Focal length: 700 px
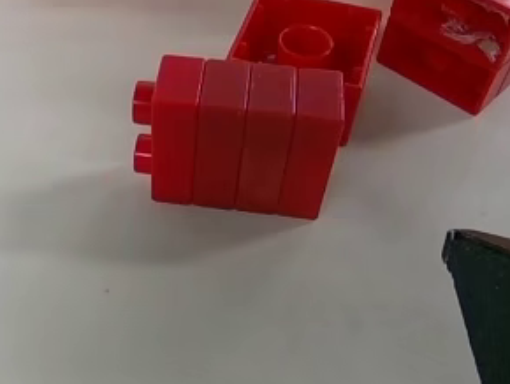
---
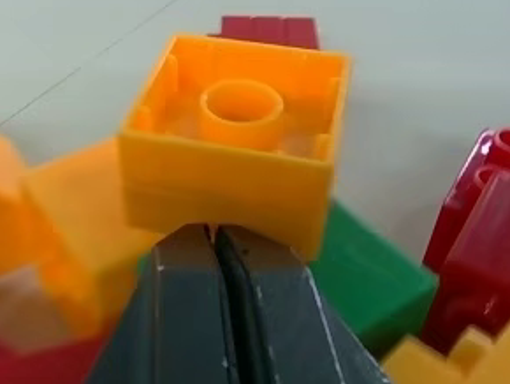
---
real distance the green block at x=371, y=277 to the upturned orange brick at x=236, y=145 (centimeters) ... 3.1
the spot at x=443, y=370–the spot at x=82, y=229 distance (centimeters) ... 5.9
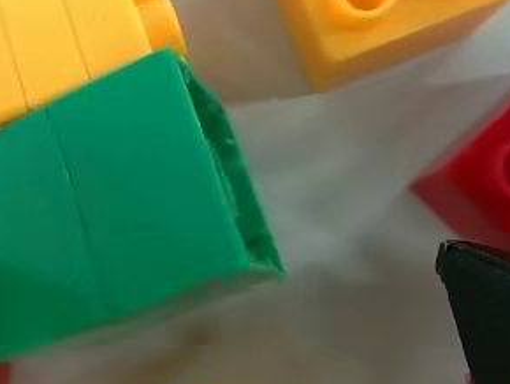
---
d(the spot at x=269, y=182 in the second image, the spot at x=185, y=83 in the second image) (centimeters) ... 3.2
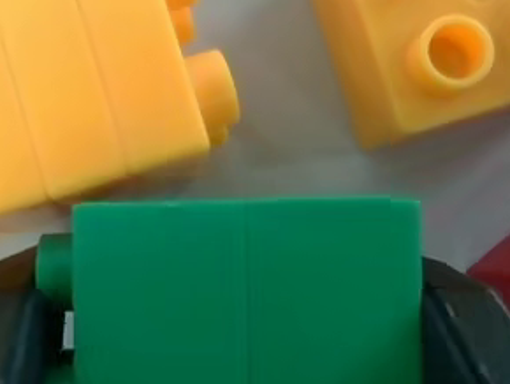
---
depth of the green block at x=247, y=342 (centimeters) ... 7.5
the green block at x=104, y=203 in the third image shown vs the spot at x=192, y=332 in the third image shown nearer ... green block at x=104, y=203 in the third image shown
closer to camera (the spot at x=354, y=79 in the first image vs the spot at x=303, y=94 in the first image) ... spot at x=303, y=94 in the first image
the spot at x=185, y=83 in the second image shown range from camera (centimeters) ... 12.0
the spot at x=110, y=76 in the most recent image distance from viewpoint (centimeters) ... 7.8
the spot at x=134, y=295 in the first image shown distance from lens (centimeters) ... 14.2
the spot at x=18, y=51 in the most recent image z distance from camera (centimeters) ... 7.8
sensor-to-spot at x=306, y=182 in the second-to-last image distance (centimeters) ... 11.9
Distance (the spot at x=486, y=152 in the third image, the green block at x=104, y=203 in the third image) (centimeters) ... 5.6
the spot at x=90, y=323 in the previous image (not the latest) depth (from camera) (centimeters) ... 8.9
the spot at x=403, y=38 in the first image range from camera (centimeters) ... 19.4
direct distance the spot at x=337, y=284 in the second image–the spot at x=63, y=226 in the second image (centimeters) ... 4.5
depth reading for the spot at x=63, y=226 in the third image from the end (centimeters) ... 11.2
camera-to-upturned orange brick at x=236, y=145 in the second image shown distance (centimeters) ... 10.3
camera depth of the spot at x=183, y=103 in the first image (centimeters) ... 14.1
